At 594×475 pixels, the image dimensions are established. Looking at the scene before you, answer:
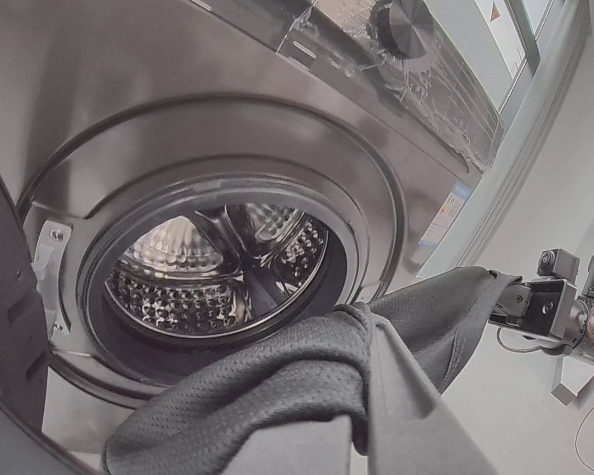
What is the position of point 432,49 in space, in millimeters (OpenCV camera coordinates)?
(124, -175, 193)

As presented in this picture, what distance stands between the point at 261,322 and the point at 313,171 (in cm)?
30.7

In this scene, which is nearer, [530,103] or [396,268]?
[396,268]

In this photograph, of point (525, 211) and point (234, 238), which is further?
point (525, 211)

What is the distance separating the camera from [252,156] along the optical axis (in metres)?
0.212

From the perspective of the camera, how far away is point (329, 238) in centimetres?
35.2

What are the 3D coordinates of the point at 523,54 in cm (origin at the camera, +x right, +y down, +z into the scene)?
(163.0, -128.4, 122.4)

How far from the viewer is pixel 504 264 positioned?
74.74 inches

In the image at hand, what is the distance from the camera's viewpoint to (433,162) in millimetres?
288

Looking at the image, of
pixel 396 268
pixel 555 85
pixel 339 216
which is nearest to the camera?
pixel 339 216

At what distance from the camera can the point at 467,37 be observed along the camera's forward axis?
3.262 ft

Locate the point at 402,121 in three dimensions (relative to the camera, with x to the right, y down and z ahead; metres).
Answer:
(0.100, -0.110, 0.230)

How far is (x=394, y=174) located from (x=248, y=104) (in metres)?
0.173

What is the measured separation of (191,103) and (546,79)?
2.276m

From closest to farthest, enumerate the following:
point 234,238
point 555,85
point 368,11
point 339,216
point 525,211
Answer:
point 368,11 → point 339,216 → point 234,238 → point 555,85 → point 525,211

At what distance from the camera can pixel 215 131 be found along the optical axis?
186 millimetres

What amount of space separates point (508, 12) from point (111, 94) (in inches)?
81.14

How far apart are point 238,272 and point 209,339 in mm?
252

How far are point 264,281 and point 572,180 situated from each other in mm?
2430

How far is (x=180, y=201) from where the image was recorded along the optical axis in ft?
0.668

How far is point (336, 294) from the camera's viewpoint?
38.2 cm

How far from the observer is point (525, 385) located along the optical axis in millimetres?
1133
